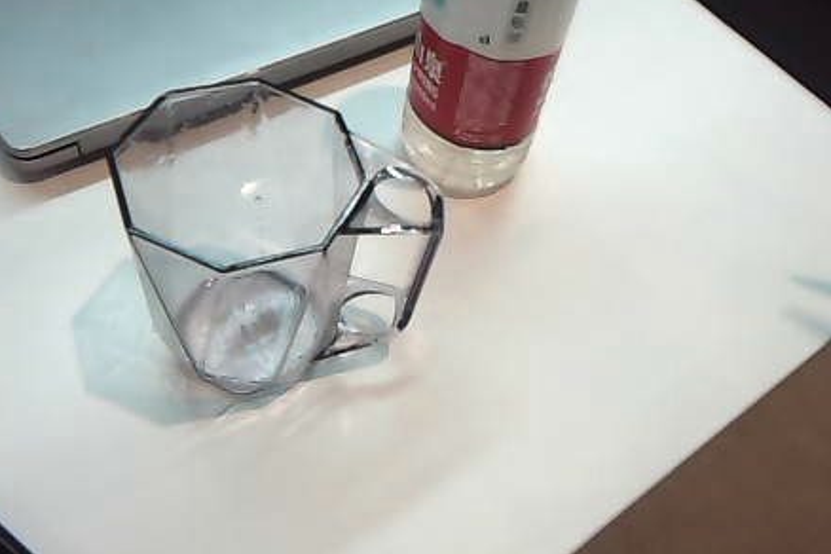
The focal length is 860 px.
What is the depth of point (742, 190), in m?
0.450
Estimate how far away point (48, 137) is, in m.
0.370
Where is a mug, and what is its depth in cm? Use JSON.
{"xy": [262, 215], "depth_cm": 33.0}
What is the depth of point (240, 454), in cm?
32.5
